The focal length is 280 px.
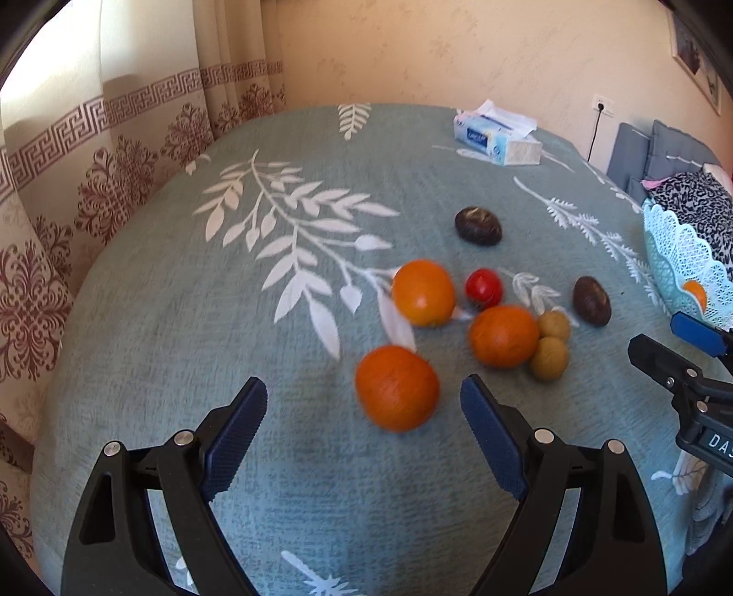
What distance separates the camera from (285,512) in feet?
0.319

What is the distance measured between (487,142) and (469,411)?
1.294 feet

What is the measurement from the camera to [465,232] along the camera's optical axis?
21.5cm

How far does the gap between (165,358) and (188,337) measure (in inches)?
0.85

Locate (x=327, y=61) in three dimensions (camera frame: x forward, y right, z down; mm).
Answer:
(777, -138, -924)

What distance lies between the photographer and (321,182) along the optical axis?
28.8 centimetres

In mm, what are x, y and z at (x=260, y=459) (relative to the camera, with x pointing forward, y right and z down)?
(114, -49, 75)

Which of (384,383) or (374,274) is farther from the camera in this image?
(374,274)

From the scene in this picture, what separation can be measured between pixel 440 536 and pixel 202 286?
8.59 inches

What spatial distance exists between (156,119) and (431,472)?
0.604 meters

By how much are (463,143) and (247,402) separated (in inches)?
18.16

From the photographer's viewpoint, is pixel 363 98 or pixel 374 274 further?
pixel 363 98

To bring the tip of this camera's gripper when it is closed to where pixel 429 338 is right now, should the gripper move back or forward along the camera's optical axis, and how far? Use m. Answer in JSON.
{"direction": "forward", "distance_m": 0.031}

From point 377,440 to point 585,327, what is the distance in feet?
0.561

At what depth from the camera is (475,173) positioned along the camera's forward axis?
30.7 cm

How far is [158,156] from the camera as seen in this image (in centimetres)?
36.7

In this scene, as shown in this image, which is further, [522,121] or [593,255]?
[522,121]

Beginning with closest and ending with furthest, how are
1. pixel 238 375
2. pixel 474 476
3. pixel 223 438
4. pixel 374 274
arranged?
pixel 223 438, pixel 474 476, pixel 238 375, pixel 374 274

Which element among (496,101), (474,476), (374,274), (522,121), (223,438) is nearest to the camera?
(223,438)

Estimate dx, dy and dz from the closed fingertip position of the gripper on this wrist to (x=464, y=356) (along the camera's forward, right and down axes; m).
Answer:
(0.022, 0.058, -0.004)

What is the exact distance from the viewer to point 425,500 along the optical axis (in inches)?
4.02

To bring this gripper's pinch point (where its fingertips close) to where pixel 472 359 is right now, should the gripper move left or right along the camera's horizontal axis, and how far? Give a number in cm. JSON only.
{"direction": "right", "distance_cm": 6.3}

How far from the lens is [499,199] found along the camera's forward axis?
0.886 feet

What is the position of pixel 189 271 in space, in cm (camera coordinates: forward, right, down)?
(19.7, -14.1, -2.6)

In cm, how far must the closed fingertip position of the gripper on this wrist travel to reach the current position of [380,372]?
2.1

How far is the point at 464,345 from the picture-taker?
158mm

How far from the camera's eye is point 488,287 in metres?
0.164
